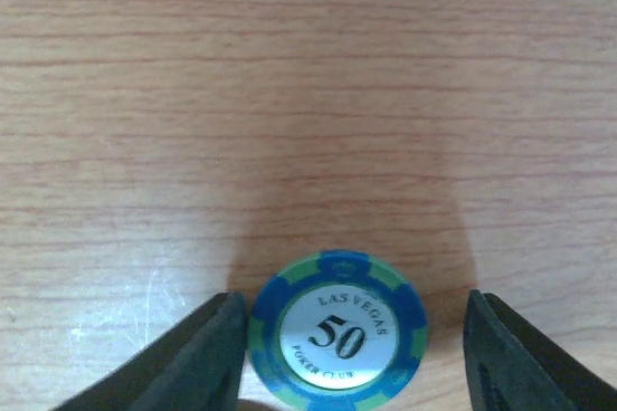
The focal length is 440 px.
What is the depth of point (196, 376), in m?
0.07
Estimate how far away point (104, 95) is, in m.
0.09
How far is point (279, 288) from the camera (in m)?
0.09
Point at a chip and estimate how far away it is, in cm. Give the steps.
Pixel: (339, 331)
Edge pixels: (275, 395), (397, 273)
Size in pixels = √((397 - 275)² + (395 - 273)²) = 173 px
Actual size ≈ 3.9 cm
Distance from the camera = focal length · actual size / size in pixels = 440 · 3.9 / 173 = 9.9 cm
